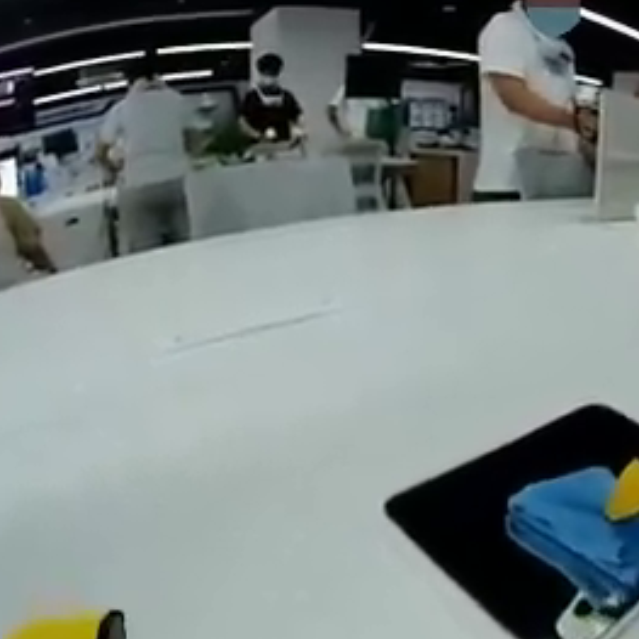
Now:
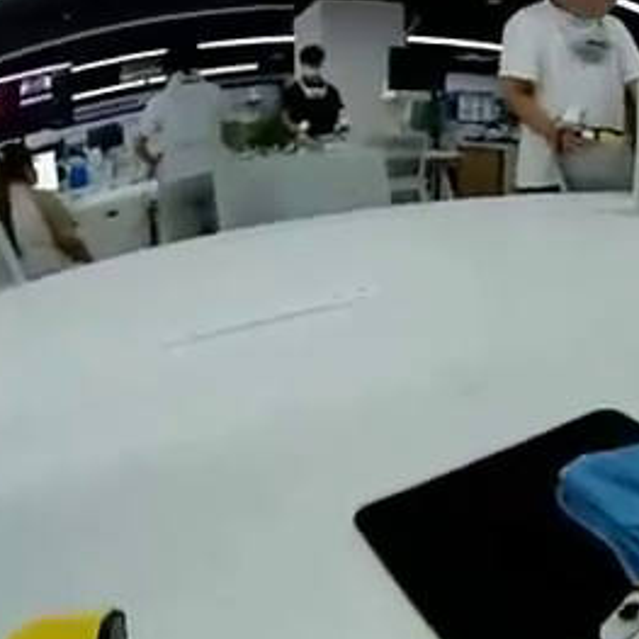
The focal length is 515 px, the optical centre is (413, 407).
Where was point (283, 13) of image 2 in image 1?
[240, 19]
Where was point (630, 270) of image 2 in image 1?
[596, 277]
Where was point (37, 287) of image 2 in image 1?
[9, 297]
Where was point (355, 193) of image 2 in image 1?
[321, 200]
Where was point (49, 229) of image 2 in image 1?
[13, 237]
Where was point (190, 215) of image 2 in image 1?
[152, 222]
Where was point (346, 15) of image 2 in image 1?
[303, 22]
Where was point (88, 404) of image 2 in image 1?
[89, 412]
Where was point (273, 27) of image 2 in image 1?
[230, 34]
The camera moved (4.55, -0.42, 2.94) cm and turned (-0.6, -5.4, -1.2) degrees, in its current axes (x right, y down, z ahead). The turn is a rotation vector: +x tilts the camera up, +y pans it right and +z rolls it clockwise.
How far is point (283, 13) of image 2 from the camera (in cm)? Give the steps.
Same point in image 1: (240, 19)
Lens distortion: too large to triangulate
Estimated depth ≈ 442.3 cm
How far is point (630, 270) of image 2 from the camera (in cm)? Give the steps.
Same point in image 1: (596, 277)
Lens distortion: too large to triangulate
Estimated depth ≈ 79.4 cm
